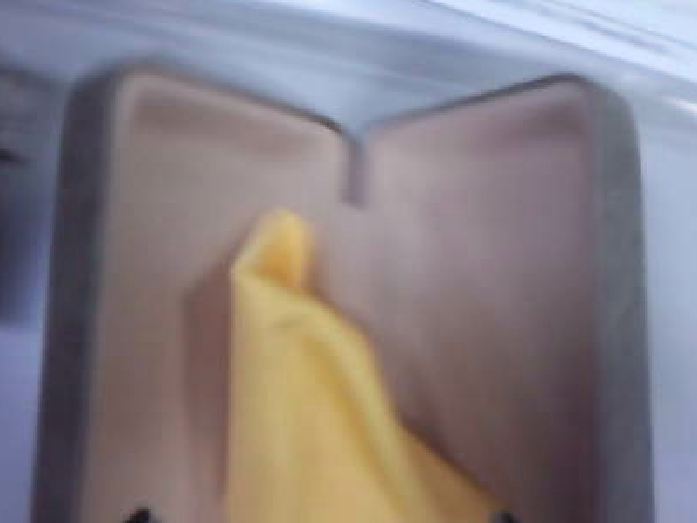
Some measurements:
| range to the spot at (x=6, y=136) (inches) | 7 |
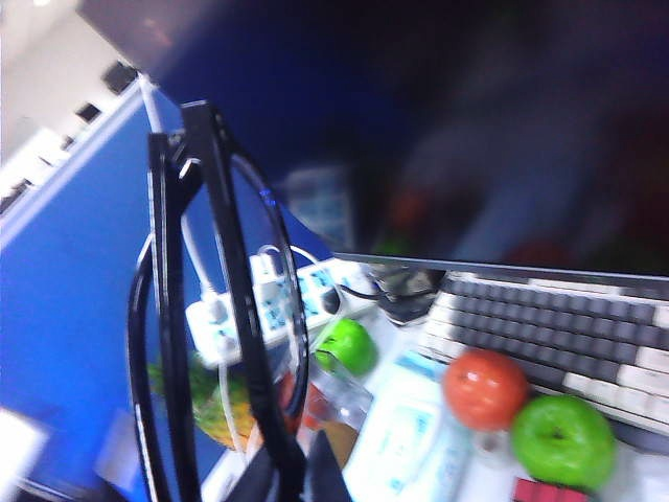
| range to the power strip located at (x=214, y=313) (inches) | 27 |
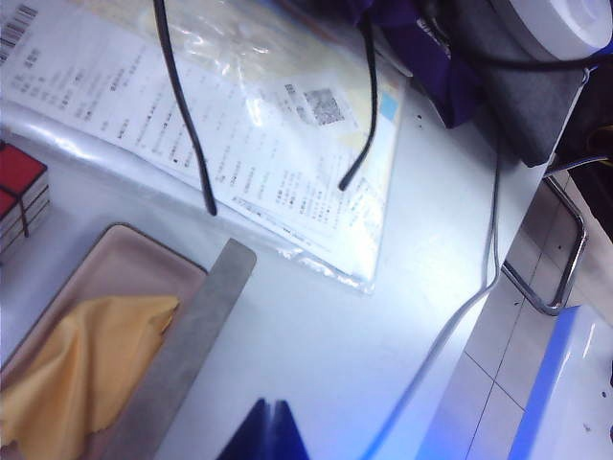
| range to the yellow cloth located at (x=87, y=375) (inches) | 9 |
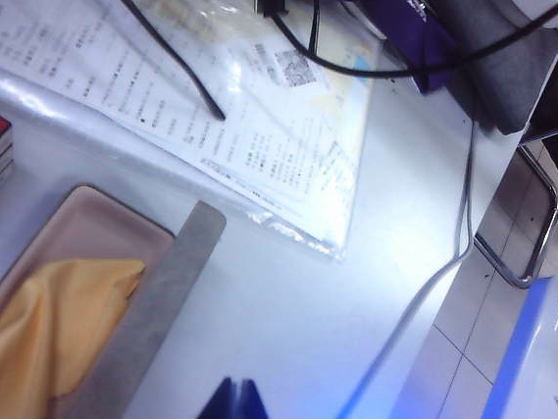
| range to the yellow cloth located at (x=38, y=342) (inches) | 9 |
